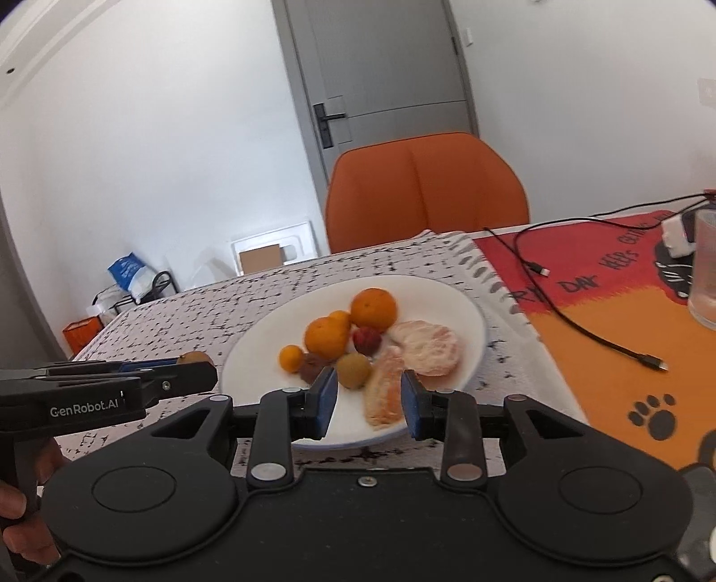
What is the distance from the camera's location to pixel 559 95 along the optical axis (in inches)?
30.07

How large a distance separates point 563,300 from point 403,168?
568mm

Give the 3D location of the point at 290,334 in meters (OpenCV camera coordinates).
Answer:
(-0.073, 0.037, 0.309)

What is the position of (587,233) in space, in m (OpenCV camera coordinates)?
(0.339, -0.096, 0.429)

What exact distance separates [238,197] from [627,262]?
1.740 metres

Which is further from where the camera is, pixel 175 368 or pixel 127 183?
pixel 127 183

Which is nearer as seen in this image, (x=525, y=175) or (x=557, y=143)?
(x=557, y=143)

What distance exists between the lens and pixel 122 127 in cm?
139.9

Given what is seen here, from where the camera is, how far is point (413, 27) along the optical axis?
1.274 m

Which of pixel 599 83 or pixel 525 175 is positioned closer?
pixel 599 83

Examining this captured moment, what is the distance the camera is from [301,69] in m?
1.359

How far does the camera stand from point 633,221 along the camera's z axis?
0.434 meters

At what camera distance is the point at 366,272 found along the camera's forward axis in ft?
1.424

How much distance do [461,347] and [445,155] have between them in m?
0.660

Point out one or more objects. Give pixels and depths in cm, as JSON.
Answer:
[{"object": "white plate", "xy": [466, 314], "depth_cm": 25.1}, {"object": "small red fruit", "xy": [367, 340], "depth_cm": 27.8}, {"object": "small brown-green fruit", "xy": [354, 370], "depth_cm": 24.5}]

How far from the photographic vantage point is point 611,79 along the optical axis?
1.670ft

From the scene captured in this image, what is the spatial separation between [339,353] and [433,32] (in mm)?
1755

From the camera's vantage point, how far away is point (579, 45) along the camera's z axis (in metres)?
0.561
